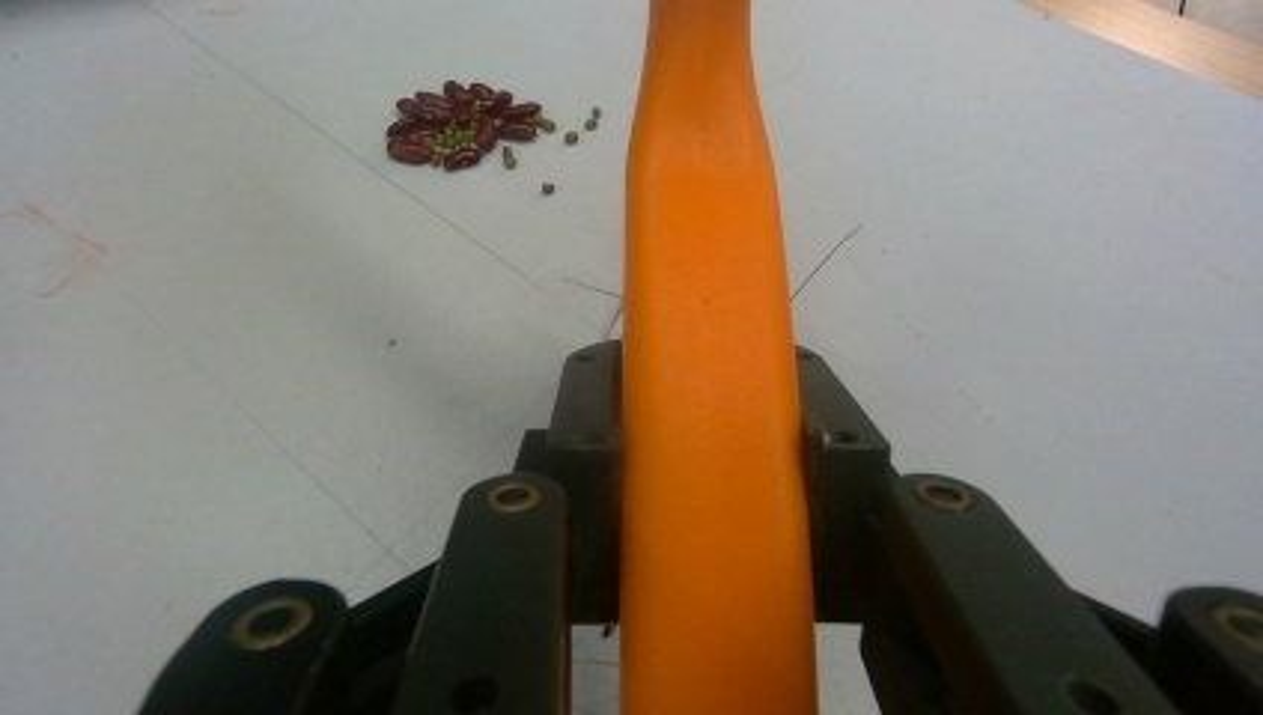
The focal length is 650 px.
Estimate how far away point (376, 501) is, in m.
0.183
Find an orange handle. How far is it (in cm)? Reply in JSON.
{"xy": [716, 618], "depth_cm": 7.2}
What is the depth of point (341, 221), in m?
0.233
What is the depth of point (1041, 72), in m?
0.306
